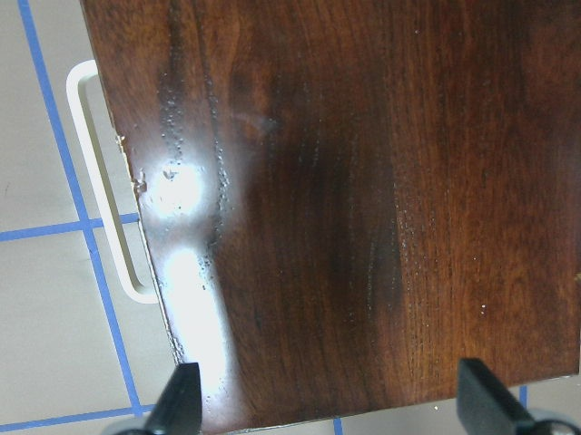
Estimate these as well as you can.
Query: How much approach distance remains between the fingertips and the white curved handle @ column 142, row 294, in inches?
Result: 5 inches
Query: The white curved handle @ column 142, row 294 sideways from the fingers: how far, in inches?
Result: left: 5 inches
